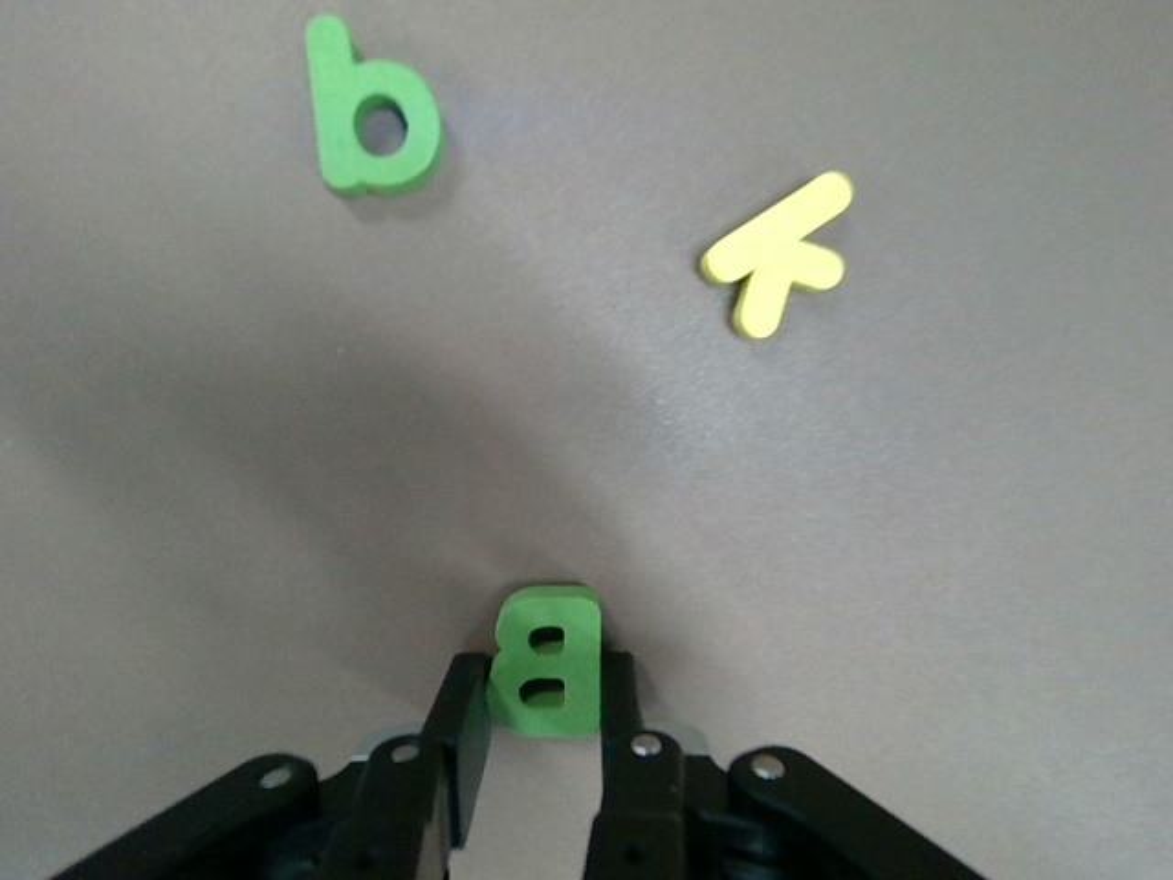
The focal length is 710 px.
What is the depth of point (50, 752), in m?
0.15
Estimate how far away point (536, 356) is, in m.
0.15
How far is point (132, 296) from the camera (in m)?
0.14
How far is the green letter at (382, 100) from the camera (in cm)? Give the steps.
Actual span ≈ 2.3 cm
Opposite edges: (315, 108), (431, 96)
Span in pixels = √((431 - 315)² + (108 - 96)²) = 117 px
Depth = focal length · actual span / span in pixels = 710 · 2.3 / 117 = 14.0 cm
